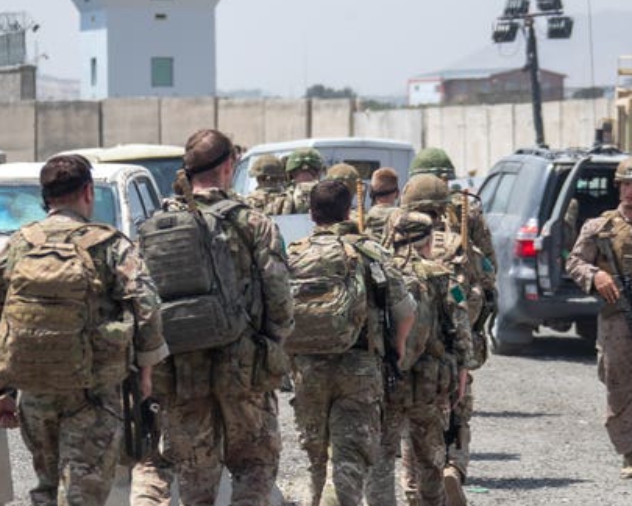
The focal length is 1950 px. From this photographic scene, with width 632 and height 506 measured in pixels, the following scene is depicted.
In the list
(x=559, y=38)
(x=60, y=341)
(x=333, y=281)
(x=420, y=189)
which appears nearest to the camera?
(x=60, y=341)

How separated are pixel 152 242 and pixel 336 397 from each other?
4.82ft

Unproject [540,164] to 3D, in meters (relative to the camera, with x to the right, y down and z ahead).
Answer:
(2.16, -0.85, 18.79)

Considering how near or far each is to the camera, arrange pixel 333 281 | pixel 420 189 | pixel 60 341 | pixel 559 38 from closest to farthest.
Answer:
pixel 60 341, pixel 333 281, pixel 420 189, pixel 559 38

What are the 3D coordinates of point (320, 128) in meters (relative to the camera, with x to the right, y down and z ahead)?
(0.13, -3.36, 53.02)

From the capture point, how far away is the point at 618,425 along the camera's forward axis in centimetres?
1164

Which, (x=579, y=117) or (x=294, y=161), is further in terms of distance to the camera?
(x=579, y=117)

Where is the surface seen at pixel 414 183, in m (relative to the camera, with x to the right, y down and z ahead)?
(0.52, -0.36, 10.25)

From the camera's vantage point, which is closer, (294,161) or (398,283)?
(398,283)

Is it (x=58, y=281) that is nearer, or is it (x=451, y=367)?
(x=58, y=281)

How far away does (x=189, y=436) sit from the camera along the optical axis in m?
7.80

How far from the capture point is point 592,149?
19.0m

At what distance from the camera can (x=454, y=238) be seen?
1084cm

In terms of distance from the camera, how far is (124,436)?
7.11m

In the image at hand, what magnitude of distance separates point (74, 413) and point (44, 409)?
4.3 inches

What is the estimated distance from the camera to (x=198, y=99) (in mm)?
55215

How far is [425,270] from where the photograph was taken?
31.5ft

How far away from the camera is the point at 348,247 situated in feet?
28.3

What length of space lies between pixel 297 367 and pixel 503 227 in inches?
427

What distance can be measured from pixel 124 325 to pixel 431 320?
288 centimetres

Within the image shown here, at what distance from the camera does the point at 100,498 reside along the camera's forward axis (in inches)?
273

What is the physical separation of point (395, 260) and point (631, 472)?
112 inches

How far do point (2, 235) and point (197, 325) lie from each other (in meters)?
7.50
